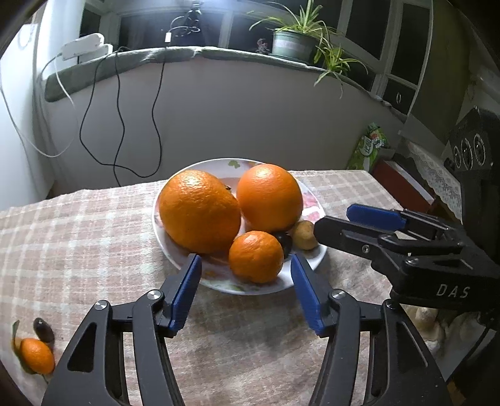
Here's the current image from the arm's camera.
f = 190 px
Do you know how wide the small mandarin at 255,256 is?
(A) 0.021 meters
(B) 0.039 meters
B
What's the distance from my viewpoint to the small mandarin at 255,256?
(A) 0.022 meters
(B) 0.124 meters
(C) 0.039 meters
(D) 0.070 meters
B
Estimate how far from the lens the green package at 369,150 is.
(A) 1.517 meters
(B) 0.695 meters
B
